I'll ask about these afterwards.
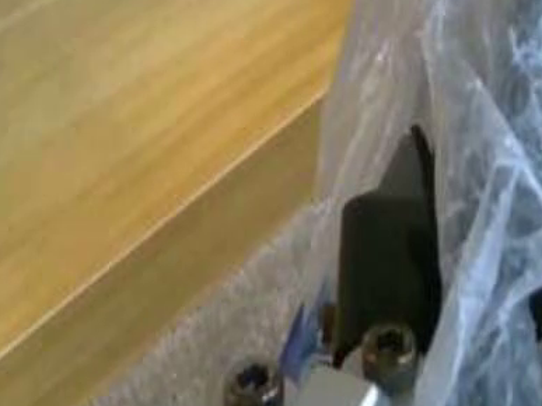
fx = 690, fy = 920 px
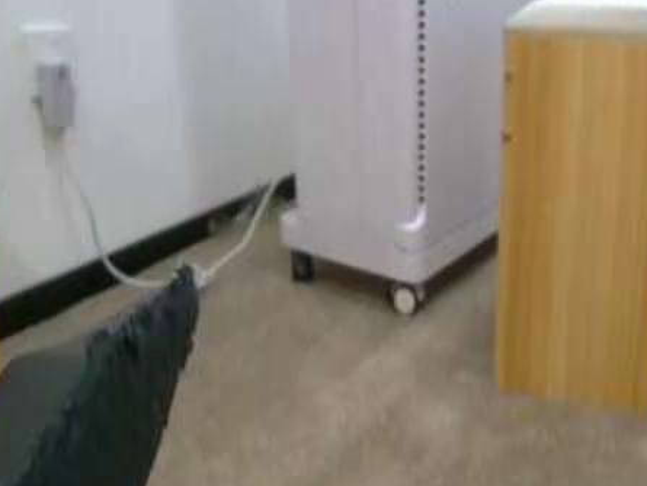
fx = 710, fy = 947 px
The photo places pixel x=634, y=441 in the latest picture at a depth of 91 cm.
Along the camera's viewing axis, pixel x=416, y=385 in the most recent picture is 108 cm out.
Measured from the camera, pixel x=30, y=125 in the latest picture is 133 cm away.
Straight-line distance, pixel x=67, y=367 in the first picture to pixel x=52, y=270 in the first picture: 4 cm.
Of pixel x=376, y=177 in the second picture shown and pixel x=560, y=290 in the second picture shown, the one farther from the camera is pixel x=376, y=177 in the second picture shown.
